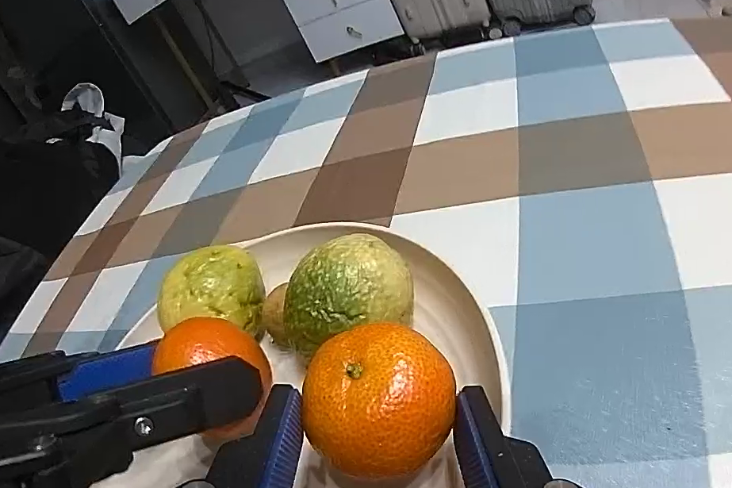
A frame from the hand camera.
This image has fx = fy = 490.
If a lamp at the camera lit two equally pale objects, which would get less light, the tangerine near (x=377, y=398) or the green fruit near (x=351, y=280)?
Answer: the green fruit
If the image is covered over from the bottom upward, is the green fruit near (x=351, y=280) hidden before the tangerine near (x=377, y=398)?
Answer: no
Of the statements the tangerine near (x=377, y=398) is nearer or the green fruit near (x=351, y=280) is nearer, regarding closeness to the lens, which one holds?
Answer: the tangerine is nearer
